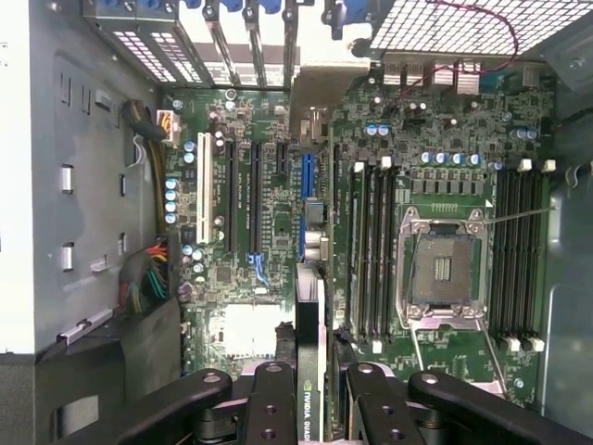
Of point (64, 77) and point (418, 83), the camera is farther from point (418, 83).
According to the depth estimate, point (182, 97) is 29 centimeters from the camera.
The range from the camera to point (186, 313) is 30 centimeters.
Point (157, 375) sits 24 centimeters from the camera.
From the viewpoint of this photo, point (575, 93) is 28 centimeters away.
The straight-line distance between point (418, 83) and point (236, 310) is 23 centimeters.
